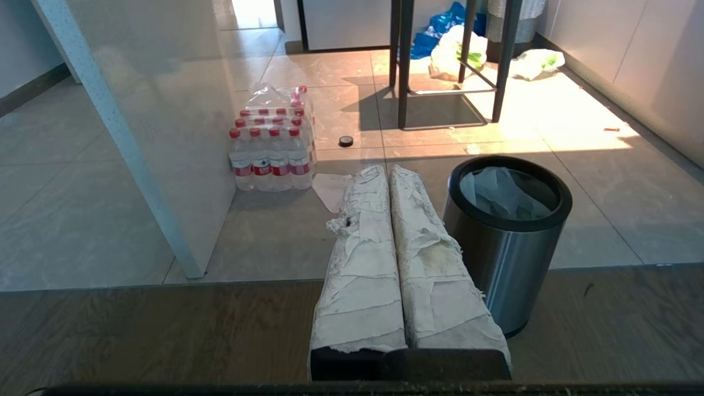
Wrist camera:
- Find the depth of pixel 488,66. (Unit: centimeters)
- 197.8 centimeters.
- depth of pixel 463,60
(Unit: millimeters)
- 1765 millimeters.
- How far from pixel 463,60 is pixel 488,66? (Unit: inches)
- 11.7 inches.
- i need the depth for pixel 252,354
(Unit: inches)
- 30.9 inches.
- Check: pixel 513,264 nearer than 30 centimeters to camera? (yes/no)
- No.
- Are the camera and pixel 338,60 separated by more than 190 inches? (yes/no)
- No.
